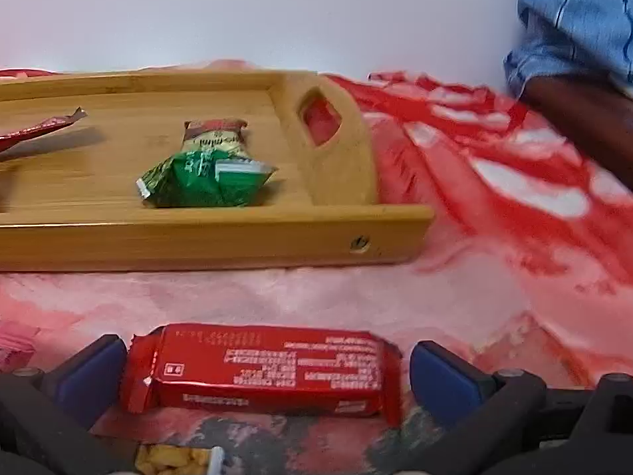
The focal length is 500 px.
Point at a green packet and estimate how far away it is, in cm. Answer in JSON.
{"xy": [193, 179], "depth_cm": 21.3}
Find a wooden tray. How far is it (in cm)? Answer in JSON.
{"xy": [63, 185], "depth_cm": 25.1}
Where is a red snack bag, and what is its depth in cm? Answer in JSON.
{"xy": [255, 368], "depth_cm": 14.6}
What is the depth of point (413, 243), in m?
0.208
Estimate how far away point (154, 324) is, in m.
0.176
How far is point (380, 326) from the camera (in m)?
0.181
